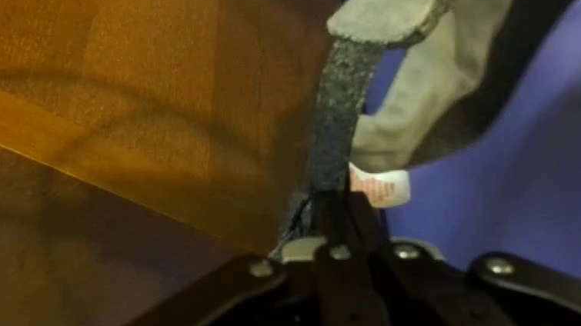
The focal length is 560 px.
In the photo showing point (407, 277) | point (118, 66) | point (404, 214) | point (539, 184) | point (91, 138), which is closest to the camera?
point (407, 277)

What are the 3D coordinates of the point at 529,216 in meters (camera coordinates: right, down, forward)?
(0.155, 0.035, 0.386)

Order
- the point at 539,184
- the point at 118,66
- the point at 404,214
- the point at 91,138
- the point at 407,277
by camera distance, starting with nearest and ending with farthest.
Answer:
the point at 407,277, the point at 91,138, the point at 118,66, the point at 539,184, the point at 404,214

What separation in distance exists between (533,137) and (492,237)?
7.6 cm

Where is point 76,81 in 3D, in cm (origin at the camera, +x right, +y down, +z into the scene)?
(-12.0, -4.6, 30.6)

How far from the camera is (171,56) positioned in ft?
1.248

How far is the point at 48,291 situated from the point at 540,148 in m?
0.338

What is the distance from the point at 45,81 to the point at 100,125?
0.120 feet

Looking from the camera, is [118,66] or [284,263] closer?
[284,263]

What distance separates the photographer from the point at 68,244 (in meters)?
0.308

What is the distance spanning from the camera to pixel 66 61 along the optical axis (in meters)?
0.309

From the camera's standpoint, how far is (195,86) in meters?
0.380

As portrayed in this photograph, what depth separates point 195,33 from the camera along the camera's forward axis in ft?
1.367

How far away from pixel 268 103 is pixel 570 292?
333 millimetres

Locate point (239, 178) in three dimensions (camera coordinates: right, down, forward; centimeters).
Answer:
(-3.3, 1.0, 35.9)

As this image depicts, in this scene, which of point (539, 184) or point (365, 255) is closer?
point (365, 255)

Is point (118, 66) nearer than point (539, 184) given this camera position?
Yes

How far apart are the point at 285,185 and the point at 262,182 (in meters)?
0.022

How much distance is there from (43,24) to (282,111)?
0.624 ft

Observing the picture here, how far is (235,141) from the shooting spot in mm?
378

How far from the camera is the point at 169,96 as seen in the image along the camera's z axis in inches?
14.01

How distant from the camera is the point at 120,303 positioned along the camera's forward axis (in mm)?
358

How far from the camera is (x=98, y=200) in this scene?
28.5 centimetres
